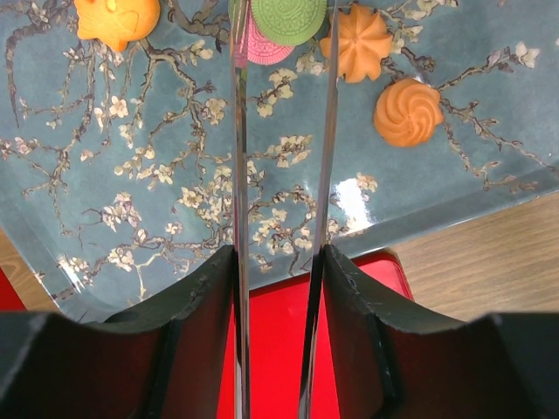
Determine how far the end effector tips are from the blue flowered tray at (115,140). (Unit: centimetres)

18.2 cm

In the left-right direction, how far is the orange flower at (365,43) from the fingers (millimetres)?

51 mm right

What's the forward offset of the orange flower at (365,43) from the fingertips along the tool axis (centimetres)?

12.2 cm

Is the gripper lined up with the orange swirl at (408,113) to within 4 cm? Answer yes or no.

No

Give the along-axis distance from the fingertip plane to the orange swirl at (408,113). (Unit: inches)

3.8 in

